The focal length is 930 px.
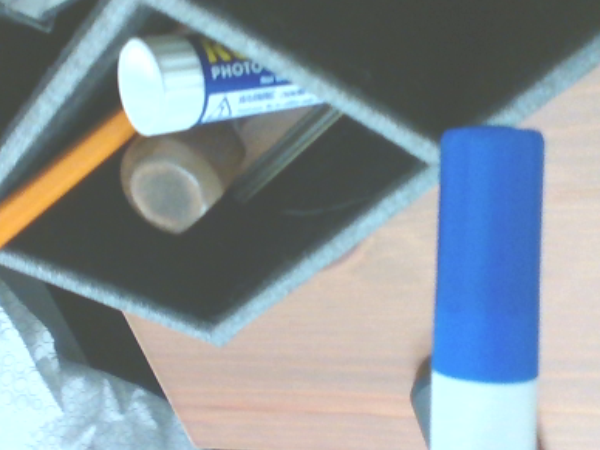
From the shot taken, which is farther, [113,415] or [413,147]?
[113,415]

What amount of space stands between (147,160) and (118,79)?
0.018m

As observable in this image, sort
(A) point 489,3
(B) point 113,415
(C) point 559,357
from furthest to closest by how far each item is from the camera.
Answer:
(B) point 113,415, (C) point 559,357, (A) point 489,3

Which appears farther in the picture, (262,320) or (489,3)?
(262,320)

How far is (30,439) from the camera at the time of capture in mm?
1100

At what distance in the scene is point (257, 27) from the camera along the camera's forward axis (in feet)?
0.538

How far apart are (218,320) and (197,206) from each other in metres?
0.042

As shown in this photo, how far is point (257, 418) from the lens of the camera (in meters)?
0.371

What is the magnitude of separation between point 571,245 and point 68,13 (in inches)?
6.11

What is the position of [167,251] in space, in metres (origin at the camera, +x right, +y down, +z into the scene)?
(-0.034, 0.007, 0.240)

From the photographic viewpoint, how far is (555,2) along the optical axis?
0.189m

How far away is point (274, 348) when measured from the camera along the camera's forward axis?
1.127 feet

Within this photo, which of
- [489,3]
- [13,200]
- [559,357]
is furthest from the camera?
[559,357]

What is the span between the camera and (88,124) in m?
0.208

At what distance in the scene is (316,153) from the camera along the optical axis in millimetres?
246

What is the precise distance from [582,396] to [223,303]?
13.9cm

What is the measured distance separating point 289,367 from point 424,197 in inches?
3.84

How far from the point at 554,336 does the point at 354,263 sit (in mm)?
66

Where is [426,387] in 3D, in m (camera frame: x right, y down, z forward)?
(0.042, 0.055, 0.322)

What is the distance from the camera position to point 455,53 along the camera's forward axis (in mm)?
205

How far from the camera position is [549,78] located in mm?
170

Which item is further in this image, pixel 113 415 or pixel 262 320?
pixel 113 415

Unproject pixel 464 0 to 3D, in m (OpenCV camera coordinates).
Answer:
(0.039, -0.053, 0.223)
